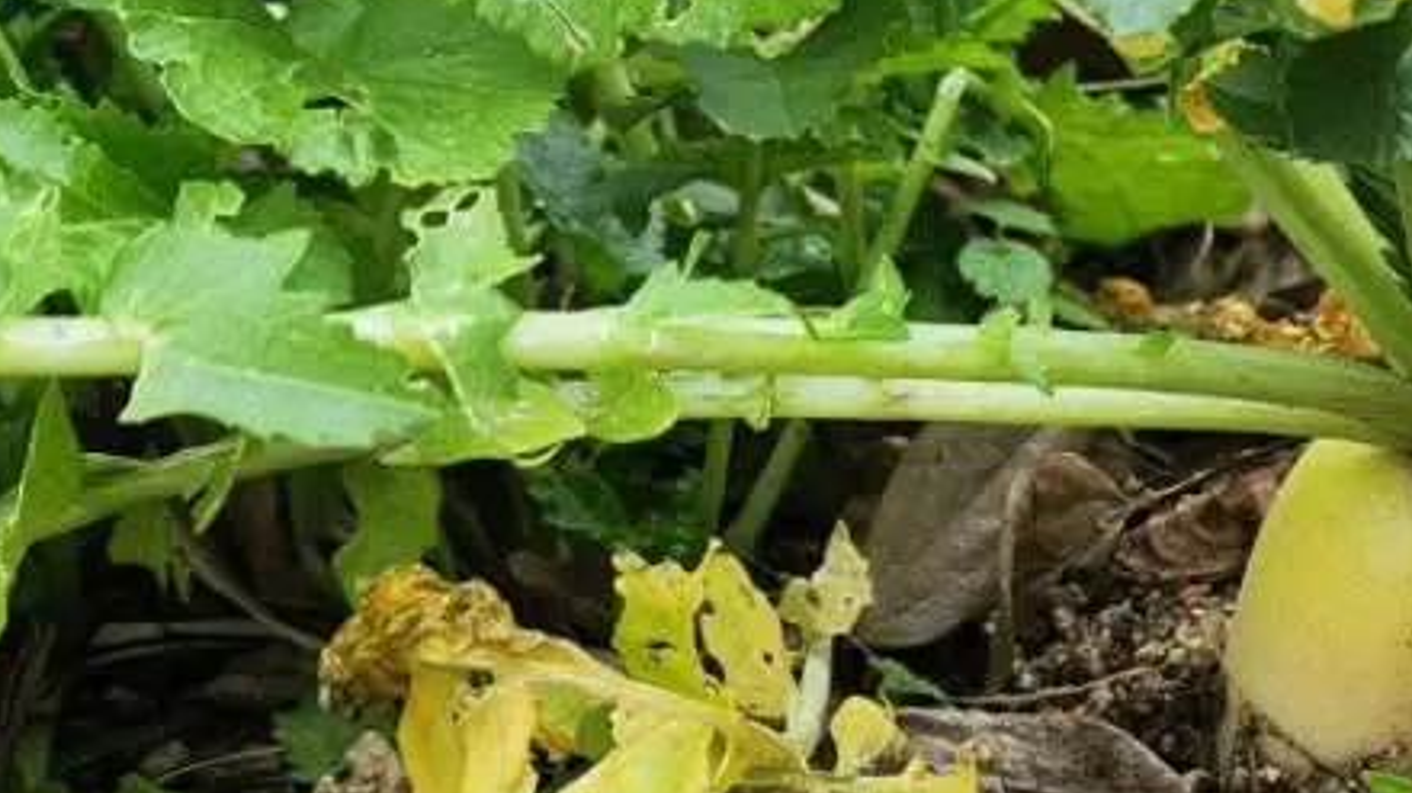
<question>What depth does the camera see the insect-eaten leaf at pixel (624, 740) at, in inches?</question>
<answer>About 25.9 inches.</answer>
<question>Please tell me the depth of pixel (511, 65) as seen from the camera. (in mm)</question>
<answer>That's 682 millimetres.</answer>
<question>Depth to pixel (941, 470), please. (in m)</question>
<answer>I'd estimate 0.781 metres.</answer>
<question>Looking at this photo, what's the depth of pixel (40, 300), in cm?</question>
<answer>Maybe 62.0 centimetres.</answer>
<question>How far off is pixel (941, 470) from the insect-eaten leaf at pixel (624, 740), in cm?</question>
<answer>I get 13.5 centimetres.</answer>
